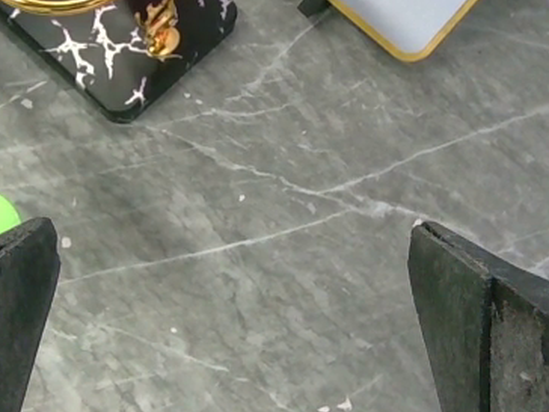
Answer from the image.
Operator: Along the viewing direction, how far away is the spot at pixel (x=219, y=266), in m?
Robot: Approximately 0.434 m
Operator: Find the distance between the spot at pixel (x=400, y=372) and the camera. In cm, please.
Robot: Approximately 44.0 cm
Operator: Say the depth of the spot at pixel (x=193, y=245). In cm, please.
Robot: Approximately 43.5 cm
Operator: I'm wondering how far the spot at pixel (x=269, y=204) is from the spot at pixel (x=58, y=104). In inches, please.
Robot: Approximately 7.0 in
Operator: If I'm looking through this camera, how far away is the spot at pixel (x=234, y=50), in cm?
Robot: Approximately 48.1 cm
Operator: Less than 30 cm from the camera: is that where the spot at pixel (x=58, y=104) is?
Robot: No
